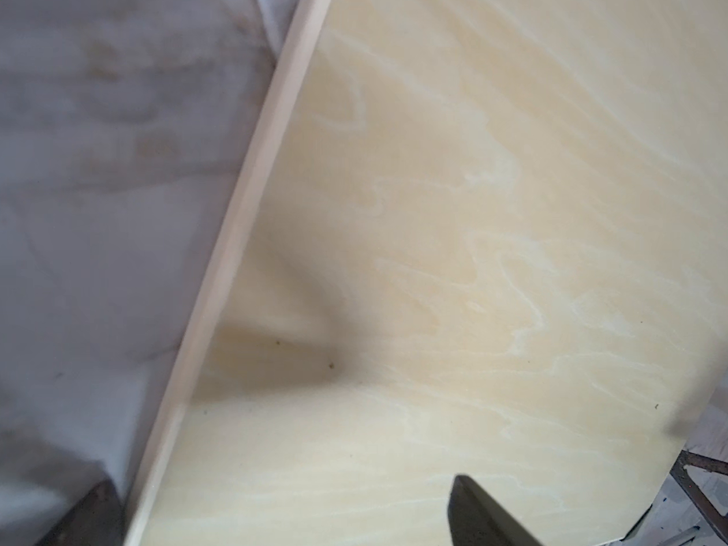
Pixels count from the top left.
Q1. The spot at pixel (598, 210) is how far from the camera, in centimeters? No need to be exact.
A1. Close to 17 cm.

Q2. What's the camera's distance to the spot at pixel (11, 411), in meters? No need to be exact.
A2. About 0.06 m.

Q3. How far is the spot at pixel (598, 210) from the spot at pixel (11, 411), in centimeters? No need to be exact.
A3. approx 19 cm

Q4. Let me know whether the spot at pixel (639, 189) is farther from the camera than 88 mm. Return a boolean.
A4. True

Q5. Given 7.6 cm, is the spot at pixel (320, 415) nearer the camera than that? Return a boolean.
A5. False

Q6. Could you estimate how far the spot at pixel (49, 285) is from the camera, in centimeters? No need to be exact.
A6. Depth: 6 cm.

